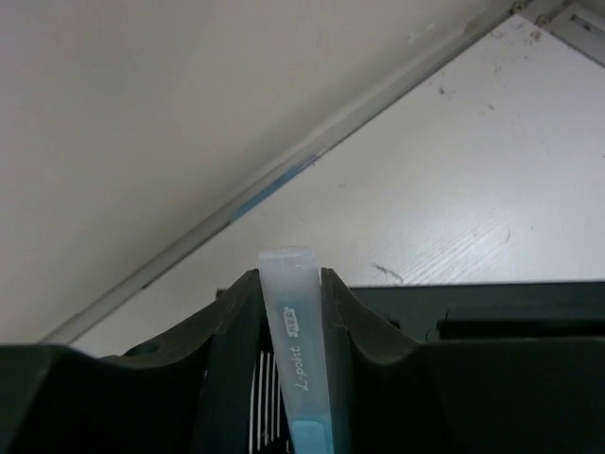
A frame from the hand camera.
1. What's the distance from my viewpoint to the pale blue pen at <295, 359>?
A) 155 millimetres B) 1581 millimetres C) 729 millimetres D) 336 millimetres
A
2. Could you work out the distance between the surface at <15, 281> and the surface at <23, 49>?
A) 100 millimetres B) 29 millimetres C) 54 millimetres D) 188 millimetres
D
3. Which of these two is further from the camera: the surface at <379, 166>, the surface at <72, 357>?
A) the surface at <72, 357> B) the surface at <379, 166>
B
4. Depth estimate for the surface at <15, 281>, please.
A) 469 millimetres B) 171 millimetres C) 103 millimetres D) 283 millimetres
D
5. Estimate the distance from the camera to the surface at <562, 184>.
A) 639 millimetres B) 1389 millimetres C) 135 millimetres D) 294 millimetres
D
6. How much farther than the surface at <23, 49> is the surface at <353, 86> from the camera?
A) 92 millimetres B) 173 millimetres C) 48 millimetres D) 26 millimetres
B
